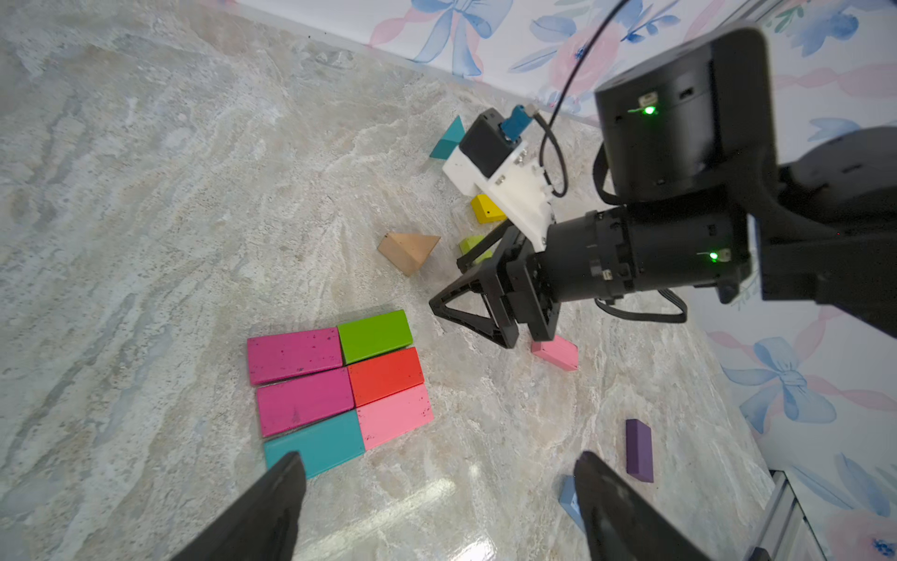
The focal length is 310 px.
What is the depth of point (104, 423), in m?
0.175
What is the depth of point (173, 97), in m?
0.251
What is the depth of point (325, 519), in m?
0.212
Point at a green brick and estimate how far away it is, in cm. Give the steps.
Position in the image: (375, 335)
Endpoints: (341, 345), (408, 327)
Apparent size = sqrt((408 - 341)^2 + (345 - 327)^2) = 69 px
True size: about 5.7 cm
Depth = focal length * true size / apparent size = 310 * 5.7 / 69 = 25.6 cm
